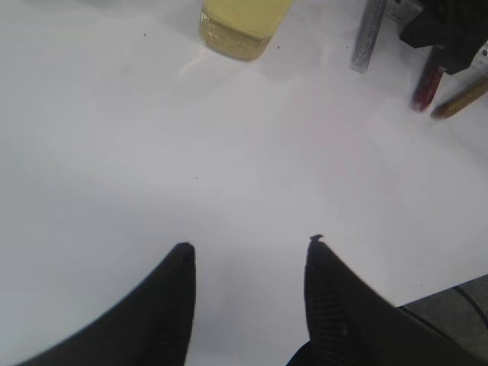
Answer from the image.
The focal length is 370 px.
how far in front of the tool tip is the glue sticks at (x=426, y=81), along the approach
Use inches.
10.3 in

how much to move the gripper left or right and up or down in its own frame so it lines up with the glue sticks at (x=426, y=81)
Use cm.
right 16.7 cm, up 2.4 cm

